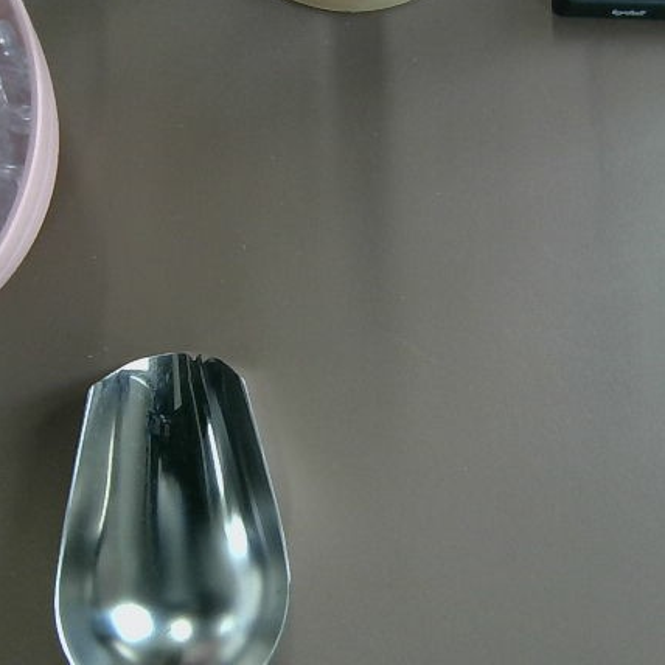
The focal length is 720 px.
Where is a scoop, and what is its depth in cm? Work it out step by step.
Pixel: (173, 564)
Opposite edges: (67, 509), (277, 509)
Size in the image = 277 - 67 = 210 px
True size ≈ 8.9 cm
Depth = focal length * true size / size in the image = 720 * 8.9 / 210 = 30.5 cm
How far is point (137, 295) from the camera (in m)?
0.34
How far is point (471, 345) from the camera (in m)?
0.34
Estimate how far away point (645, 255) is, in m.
0.34
